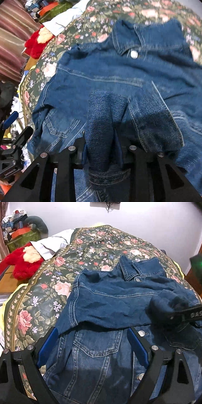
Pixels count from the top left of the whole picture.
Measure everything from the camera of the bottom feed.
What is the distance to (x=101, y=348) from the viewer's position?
0.631ft

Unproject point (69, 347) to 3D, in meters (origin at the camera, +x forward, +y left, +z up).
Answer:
(0.179, 0.065, -0.094)

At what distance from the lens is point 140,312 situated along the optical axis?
0.235 metres

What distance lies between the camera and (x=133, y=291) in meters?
0.294

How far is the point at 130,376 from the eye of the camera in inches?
5.01

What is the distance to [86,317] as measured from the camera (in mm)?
210

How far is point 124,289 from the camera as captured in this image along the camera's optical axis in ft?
1.020

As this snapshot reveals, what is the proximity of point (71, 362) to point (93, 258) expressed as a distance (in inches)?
15.53

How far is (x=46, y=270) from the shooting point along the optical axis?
27.6 centimetres

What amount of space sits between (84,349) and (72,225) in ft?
5.238

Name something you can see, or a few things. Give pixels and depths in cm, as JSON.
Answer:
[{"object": "red plush toy", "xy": [25, 264], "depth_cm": 31.6}, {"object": "white garment", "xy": [52, 245], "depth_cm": 43.0}, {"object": "floral bedspread", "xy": [42, 298], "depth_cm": 21.5}, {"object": "blue denim jacket", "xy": [99, 357], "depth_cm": 17.3}]

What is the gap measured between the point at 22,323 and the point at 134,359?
0.858 ft

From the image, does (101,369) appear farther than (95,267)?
No

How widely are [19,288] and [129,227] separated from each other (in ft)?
5.160

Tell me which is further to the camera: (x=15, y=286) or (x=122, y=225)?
(x=122, y=225)

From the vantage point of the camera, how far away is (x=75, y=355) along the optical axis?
0.552 ft

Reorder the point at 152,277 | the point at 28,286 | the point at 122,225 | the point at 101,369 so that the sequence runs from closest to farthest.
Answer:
the point at 101,369 < the point at 28,286 < the point at 152,277 < the point at 122,225

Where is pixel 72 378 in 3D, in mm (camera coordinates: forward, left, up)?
(136, 51, -147)
